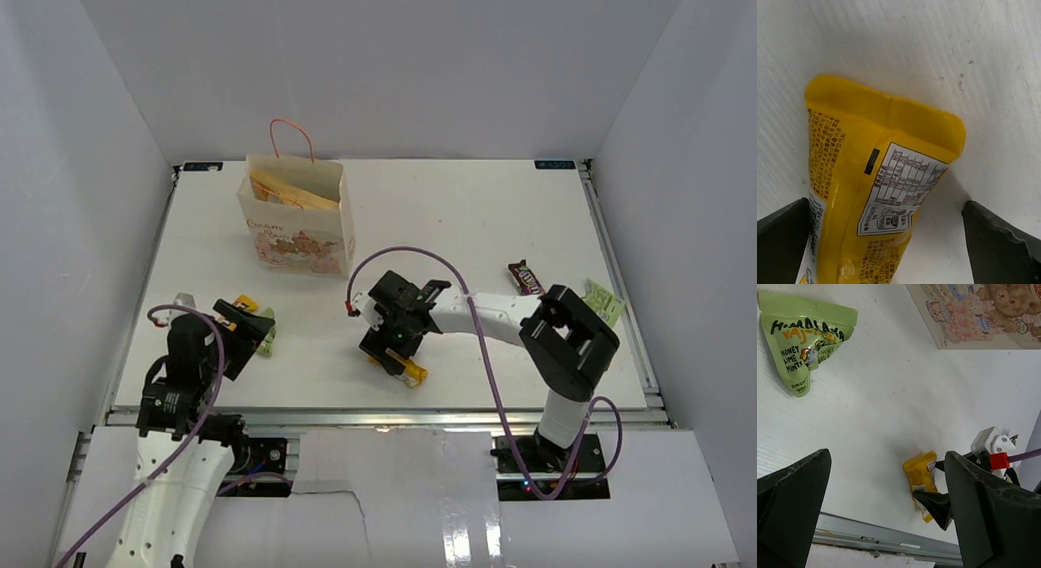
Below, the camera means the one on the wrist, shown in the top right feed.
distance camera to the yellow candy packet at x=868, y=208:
5 in
